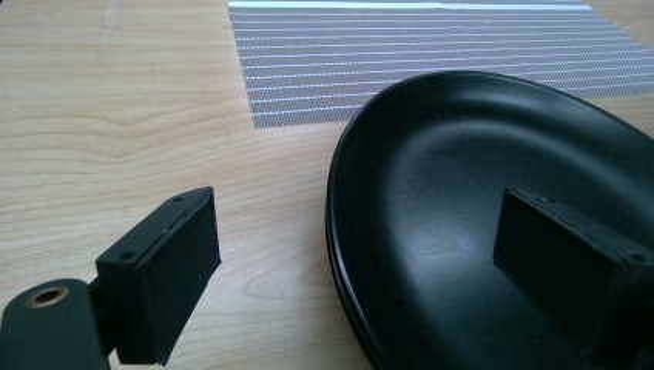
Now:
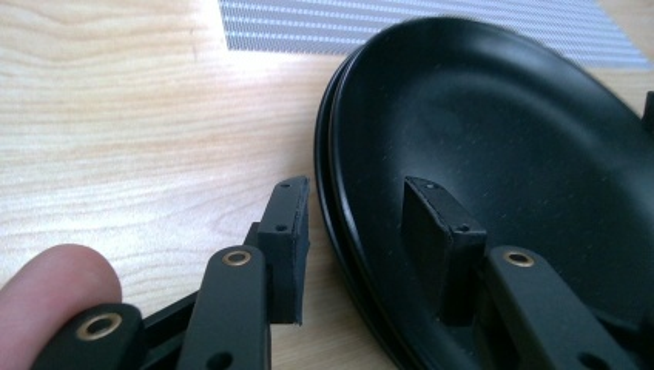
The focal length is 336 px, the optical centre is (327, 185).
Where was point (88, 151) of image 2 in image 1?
hidden
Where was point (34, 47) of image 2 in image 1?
[103, 148]
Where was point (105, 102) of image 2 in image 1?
[155, 187]
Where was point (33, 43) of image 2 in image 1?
[102, 145]
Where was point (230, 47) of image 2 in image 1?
[256, 125]
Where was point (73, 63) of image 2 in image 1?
[131, 157]
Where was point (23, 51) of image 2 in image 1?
[96, 153]
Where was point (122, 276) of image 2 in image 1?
hidden
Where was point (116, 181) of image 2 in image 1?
hidden
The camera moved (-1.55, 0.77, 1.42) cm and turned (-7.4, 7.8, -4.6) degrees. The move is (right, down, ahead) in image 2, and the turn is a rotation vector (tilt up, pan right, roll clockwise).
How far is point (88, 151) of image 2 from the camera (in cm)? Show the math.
Match in image 1: hidden, so can't triangulate
Depth by eye: about 13.9 cm
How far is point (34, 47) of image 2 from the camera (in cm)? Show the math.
Match in image 1: (103, 148)
Lens distortion: small
Without the rotation = (103, 148) rotated by (7.4, -7.8, 4.6) degrees = (28, 74)
Shift in y = 74 - 47 = 27 px
Pixels from centre = 74 - 185 = -111 px
Depth = (focal length * move down - pixels from centre * move ahead) / shift = (336 * 0.77 - (-111) * 1.42) / 27 = (258.72 - (-157.62)) / 27 = 416.34 / 27 = 15.4 cm
